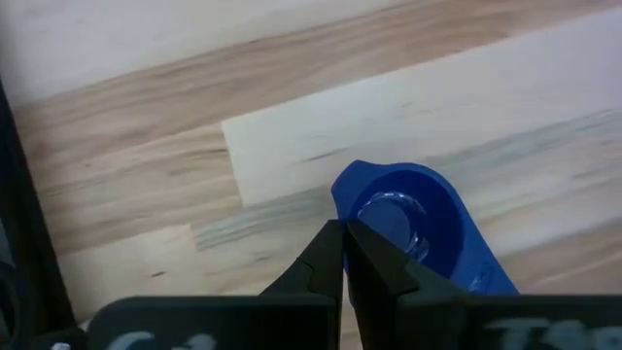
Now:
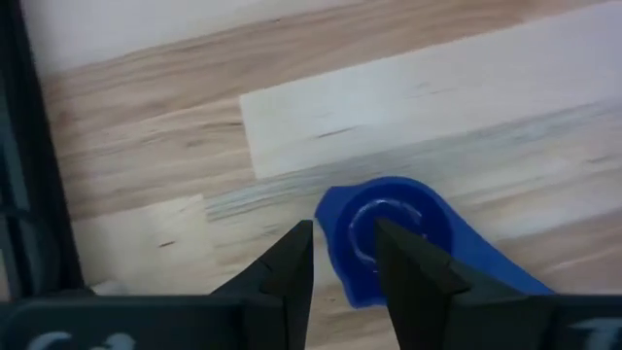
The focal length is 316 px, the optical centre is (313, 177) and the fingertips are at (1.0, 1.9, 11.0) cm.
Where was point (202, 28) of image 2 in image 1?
[180, 52]
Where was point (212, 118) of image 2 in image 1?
[196, 144]
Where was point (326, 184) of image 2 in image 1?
[316, 208]
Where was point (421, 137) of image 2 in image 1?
[412, 157]
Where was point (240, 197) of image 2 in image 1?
[229, 225]
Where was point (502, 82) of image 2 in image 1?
[492, 98]
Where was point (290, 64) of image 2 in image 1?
[274, 87]
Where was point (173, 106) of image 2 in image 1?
[155, 134]
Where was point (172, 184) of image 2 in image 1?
[158, 214]
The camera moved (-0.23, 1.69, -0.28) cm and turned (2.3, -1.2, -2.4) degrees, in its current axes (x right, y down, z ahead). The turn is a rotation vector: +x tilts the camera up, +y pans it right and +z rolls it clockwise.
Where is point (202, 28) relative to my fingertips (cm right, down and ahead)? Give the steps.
Match in image 1: (180, 52)
Lens distortion: small
Corrected for the turn = (180, 52) rotated by (-2.3, 1.2, 2.4) degrees = (195, 62)
Parallax in y = 62 - 28 = 34 px
Pixels from centre = 62 - 177 = -115 px
Depth = (focal length * move down - pixels from centre * move ahead) / parallax = (316 * 1.69 - (-115) * (-0.28)) / 34 = (534.04 - 32.2) / 34 = 501.84 / 34 = 14.8 cm
Right of the camera ≈ -5.3 cm
Down from the camera ≈ -7.1 cm
From the fingertips = (right, down, depth) - fingertips = (-5.3, -7.1, 14.8) - (1.0, 1.9, 11.0) = (-6.3, -9.0, 3.8) cm
If I closed now, would that point be between the fingertips? no
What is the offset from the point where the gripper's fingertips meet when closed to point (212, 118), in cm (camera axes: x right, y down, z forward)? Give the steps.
Match in image 1: (196, 144)
Lens distortion: small
Corrected for the turn = (196, 144) rotated by (-2.3, 1.2, 2.4) degrees = (205, 152)
Parallax in y = 152 - 118 = 34 px
Pixels from centre = 152 - 177 = -25 px
Depth = (focal length * move down - pixels from centre * move ahead) / parallax = (316 * 1.69 - (-25) * (-0.28)) / 34 = (534.04 - 7) / 34 = 527.04 / 34 = 15.5 cm
Right of the camera = (x - centre x) * depth / focal length = (212 - 313) * 15.5 / 316 = -5.0 cm
Down from the camera = (y - centre y) * depth / focal length = (118 - 177) * 15.5 / 316 = -2.9 cm
From the fingertips = (right, down, depth) - fingertips = (-5.0, -2.9, 15.5) - (1.0, 1.9, 11.0) = (-6.0, -4.8, 4.5) cm
If I closed now, would that point be between the fingertips? no
